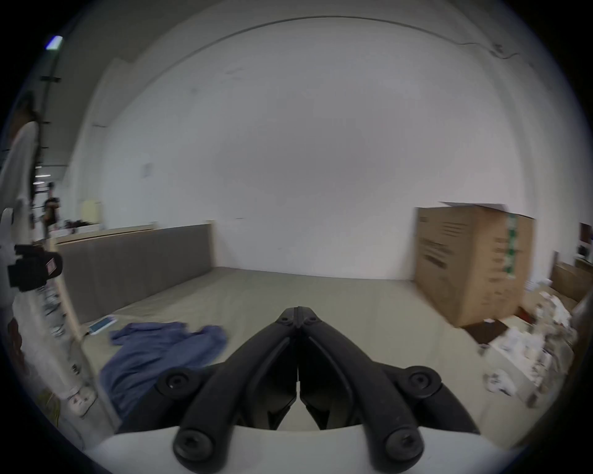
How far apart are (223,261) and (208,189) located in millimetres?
621

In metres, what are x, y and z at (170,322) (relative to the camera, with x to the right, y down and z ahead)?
(-0.514, 0.347, 0.539)

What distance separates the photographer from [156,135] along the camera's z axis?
1.415 meters

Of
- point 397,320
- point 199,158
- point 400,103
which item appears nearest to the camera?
point 397,320

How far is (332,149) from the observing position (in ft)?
3.508

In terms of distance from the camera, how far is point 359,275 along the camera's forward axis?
1137mm

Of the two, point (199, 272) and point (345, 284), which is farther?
point (199, 272)

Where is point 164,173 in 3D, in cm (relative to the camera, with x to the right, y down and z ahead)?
(-138.8, -66.9, 143.3)

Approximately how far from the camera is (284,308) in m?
0.750

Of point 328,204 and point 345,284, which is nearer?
point 345,284

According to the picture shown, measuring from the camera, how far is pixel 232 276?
114.7 cm

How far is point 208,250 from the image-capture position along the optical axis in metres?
1.275

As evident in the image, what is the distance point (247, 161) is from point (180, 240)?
74.3cm

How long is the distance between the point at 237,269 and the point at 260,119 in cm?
118.3

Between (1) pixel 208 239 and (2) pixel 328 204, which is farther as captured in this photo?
(1) pixel 208 239

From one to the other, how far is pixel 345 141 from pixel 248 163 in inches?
28.41

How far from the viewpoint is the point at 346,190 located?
1.090 metres

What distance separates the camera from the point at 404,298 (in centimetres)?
78.4

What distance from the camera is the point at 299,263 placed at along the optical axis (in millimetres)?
1225

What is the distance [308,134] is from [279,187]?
43.3cm

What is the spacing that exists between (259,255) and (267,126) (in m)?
0.979

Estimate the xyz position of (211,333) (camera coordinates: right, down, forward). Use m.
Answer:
(-0.291, 0.329, 0.496)

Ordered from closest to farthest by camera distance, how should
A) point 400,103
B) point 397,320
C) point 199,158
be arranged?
point 397,320 < point 400,103 < point 199,158
